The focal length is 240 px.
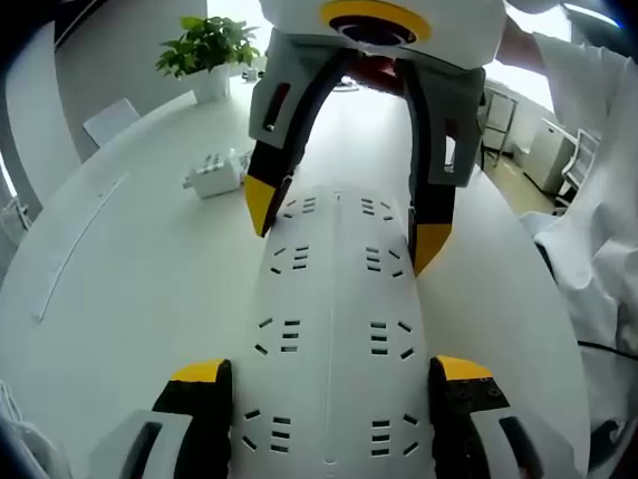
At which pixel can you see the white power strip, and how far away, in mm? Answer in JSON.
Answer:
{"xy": [331, 299], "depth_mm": 108}

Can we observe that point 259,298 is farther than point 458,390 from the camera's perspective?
Yes

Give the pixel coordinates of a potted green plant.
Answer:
(209, 48)

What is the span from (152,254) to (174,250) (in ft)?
0.090

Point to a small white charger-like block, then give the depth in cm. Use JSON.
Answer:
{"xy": [212, 175], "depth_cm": 21.0}

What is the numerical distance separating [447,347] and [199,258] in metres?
0.188

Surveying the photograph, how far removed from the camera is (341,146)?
0.953 ft

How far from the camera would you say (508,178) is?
162.6cm

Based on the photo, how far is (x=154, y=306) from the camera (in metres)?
0.141

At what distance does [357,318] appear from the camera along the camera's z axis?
0.101m

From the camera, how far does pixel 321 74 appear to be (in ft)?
0.285

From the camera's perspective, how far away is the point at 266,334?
100 millimetres

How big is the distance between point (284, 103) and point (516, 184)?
2378 mm

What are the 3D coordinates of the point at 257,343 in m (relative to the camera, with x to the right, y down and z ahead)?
(-0.029, 0.047, 0.098)

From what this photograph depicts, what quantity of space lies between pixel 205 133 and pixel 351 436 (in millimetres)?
487

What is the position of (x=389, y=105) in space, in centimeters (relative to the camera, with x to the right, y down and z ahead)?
(15.8, -30.8, 46.0)

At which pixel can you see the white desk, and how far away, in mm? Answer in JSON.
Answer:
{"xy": [124, 277], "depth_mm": 160}

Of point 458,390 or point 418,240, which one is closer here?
point 458,390

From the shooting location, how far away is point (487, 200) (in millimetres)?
211

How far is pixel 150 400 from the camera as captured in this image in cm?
9.3

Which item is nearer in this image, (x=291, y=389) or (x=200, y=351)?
(x=291, y=389)
